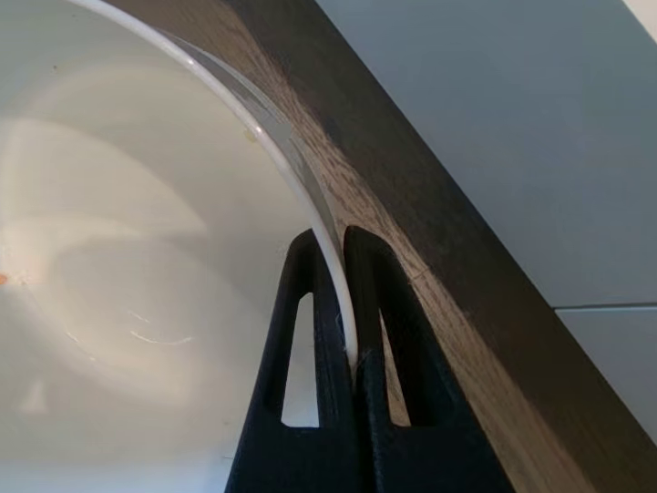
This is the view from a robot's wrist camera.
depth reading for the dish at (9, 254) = 16.2 cm
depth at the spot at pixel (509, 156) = 46.6 cm
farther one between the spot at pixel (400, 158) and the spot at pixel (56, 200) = the spot at pixel (400, 158)
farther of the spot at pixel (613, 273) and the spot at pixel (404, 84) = the spot at pixel (404, 84)
